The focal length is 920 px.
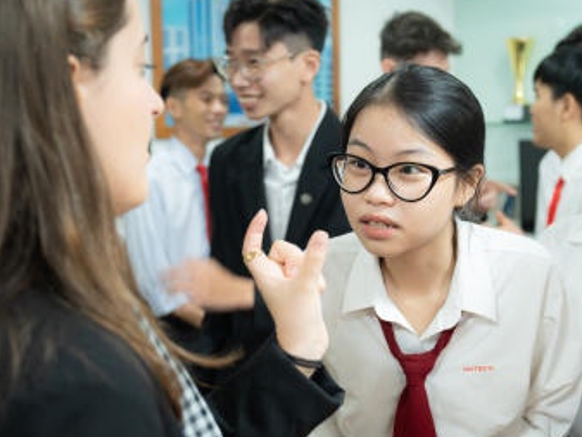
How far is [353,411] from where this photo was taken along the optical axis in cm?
166

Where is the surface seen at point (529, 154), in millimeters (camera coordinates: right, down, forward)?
(1424, -385, 5396)

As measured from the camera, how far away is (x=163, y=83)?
14.8 ft

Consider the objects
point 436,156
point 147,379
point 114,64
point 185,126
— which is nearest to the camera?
point 147,379

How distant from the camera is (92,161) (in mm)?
797

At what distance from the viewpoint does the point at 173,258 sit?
3491 millimetres

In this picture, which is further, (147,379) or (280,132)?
(280,132)

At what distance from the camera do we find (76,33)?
32.3 inches

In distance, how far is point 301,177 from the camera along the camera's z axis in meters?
2.55

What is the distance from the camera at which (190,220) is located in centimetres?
365

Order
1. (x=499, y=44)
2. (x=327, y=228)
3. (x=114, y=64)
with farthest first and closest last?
(x=499, y=44), (x=327, y=228), (x=114, y=64)

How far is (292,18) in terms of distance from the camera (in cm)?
279

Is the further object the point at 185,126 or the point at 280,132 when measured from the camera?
the point at 185,126

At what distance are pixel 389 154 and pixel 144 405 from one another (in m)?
0.94

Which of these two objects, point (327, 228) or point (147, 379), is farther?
point (327, 228)

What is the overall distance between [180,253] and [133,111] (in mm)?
2680

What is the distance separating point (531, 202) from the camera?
5.41 m

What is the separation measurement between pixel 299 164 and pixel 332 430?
3.73 feet

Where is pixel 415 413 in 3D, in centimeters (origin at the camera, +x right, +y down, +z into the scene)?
(21, 33, 154)

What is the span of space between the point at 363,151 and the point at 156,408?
0.95 meters

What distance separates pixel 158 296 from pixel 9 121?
96.0 inches

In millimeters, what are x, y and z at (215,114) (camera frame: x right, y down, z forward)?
(-338, -467, 4252)

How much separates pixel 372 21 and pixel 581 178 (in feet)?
10.6
